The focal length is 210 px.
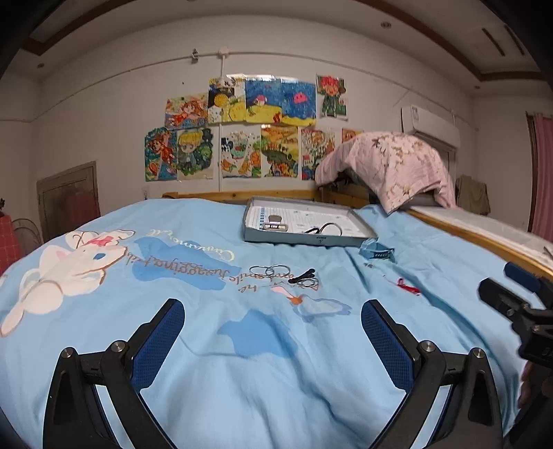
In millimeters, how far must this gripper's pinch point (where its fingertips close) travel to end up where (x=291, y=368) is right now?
83

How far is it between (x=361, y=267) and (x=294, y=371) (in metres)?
0.292

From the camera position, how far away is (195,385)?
0.141 meters

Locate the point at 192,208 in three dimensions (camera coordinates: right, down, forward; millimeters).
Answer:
(-219, -90, 548)

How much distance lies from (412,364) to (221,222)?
1.742 feet

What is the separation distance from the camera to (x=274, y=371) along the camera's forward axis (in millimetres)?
158

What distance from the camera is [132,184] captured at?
1.248 metres

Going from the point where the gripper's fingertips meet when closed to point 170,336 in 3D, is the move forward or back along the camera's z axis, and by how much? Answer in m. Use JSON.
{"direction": "back", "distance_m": 0.044}

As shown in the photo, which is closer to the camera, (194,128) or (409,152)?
(409,152)

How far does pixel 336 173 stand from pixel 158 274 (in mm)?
1054

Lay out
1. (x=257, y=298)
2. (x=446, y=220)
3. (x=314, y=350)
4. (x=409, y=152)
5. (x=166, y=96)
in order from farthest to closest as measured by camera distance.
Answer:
(x=166, y=96) → (x=409, y=152) → (x=446, y=220) → (x=257, y=298) → (x=314, y=350)

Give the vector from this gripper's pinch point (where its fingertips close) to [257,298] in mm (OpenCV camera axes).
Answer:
(-21, 42, 150)

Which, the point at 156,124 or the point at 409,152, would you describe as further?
the point at 156,124

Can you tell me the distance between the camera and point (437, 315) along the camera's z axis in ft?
0.716

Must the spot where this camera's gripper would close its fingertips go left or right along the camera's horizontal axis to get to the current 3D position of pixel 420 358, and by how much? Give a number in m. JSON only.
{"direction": "right", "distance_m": 0.055}

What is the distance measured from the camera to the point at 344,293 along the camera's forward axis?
0.297 metres

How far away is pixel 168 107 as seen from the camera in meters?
1.126

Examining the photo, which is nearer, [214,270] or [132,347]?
[132,347]

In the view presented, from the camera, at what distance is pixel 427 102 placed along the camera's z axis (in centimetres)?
134.5

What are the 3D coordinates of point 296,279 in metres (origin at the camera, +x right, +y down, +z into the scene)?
(0.040, 0.065, 0.360)

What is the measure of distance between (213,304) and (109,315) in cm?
13.5

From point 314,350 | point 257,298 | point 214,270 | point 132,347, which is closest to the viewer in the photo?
point 132,347

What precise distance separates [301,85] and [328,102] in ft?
0.752

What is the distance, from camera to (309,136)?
4.408 ft

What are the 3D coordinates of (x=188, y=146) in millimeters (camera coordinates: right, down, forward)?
(-562, -635, 1242)

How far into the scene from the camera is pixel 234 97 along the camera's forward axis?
1.184 m

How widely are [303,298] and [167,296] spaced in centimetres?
17.9
